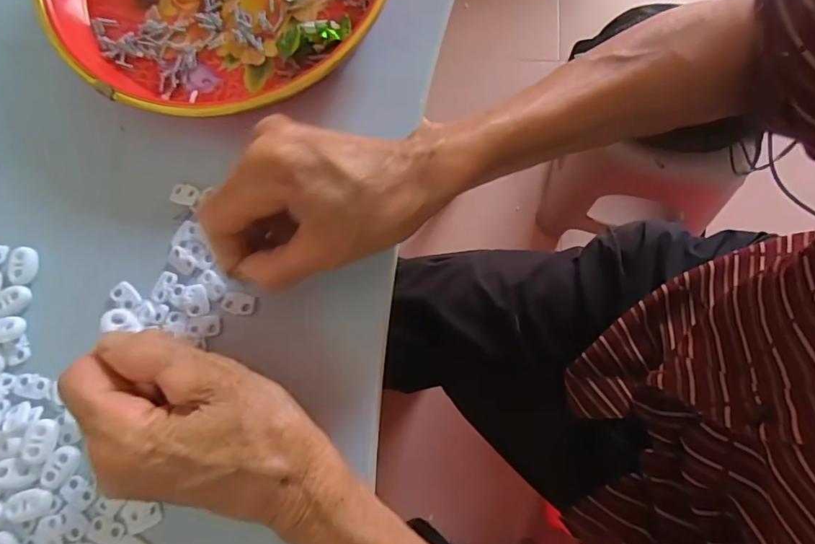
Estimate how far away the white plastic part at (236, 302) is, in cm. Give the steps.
Edge pixels: (220, 303), (256, 303)
True size ≈ 2.0 cm
Size in the image = 256 - 220 = 36 px
Focal length ≈ 500 px
Distance = focal length * true size / size in the image = 500 * 2.0 / 36 = 27.8 cm
